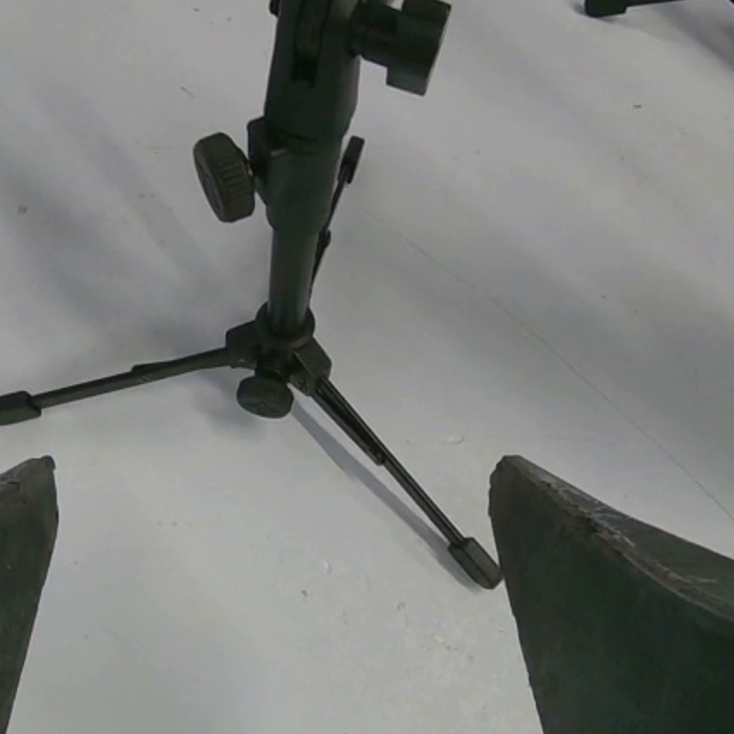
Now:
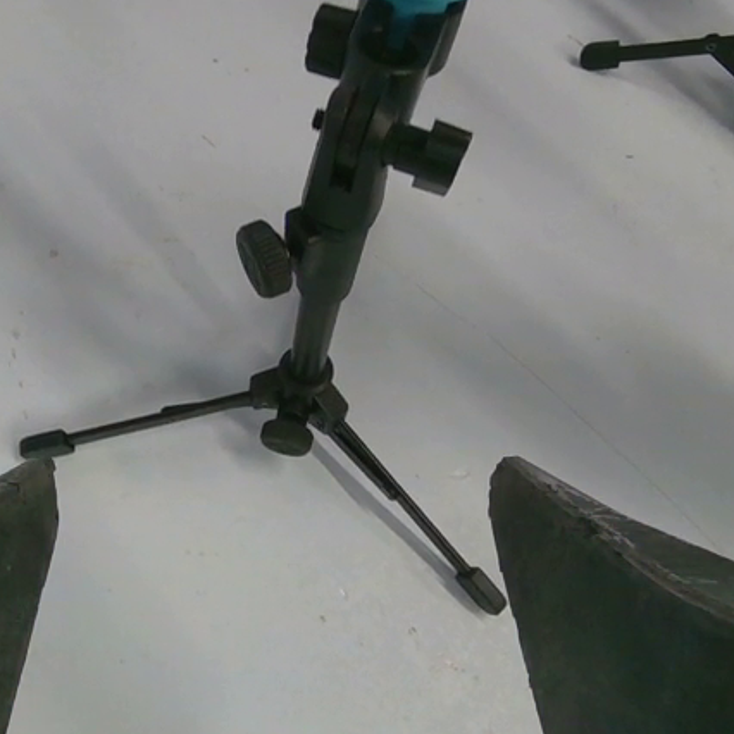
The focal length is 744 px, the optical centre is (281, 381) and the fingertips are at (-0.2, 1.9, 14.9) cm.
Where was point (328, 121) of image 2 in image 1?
[285, 1]
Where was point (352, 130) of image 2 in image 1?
[312, 7]
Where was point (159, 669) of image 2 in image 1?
[127, 645]
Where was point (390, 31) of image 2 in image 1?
out of view
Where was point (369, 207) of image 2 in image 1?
[338, 109]
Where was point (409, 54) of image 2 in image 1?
out of view
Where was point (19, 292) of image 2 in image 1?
out of view
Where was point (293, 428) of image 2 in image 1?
[272, 386]
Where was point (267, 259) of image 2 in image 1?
[225, 174]
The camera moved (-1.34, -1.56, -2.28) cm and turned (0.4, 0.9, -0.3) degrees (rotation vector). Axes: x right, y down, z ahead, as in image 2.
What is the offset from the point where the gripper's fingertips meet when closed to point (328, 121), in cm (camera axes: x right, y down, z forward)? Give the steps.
Match in image 1: (285, 1)
Lens distortion: small
Without the rotation = (285, 1) rotated by (-0.4, -0.9, 0.3) degrees = (275, 8)
Parallax in y = 8 - 121 = -113 px
Pixels from centre = 8 - 381 = -373 px
Depth = (focal length × move down - pixels from centre × move ahead) / parallax = (744 × (-1.56) - (-373) × (-2.28)) / (-113) = (-1160.64 - 850.44) / (-113) = -2011.08 / (-113) = 17.8 cm
Right of the camera = (x - centre x) × depth / focal length = (328 - 281) × 17.8 / 744 = 1.1 cm
Down from the camera = (y - centre y) × depth / focal length = (121 - 381) × 17.8 / 744 = -6.2 cm
Offset = (right, down, depth) - fingertips = (1.1, -6.2, 17.8) - (-0.2, 1.9, 14.9) = (1.3, -8.1, 2.9) cm
If I closed now, would that point be between the fingertips? no
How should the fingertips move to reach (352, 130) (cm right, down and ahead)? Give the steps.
Match in image 1: (312, 7)
Lens distortion: small
Without the rotation = (312, 7) rotated by (-0.4, -0.9, 0.3) degrees = (302, 14)
Parallax in y = 14 - 130 = -116 px
Pixels from centre = 14 - 381 = -367 px
Depth = (focal length × move down - pixels from centre × move ahead) / parallax = (744 × (-1.56) - (-367) × (-2.28)) / (-116) = (-1160.64 - 836.76) / (-116) = -1997.4 / (-116) = 17.2 cm
Right of the camera = (x - centre x) × depth / focal length = (352 - 281) × 17.2 / 744 = 1.6 cm
Down from the camera = (y - centre y) × depth / focal length = (130 - 381) × 17.2 / 744 = -5.8 cm
Offset = (right, down, depth) - fingertips = (1.6, -5.8, 17.2) - (-0.2, 1.9, 14.9) = (1.8, -7.7, 2.3) cm
If I closed now, would that point be between the fingertips? no
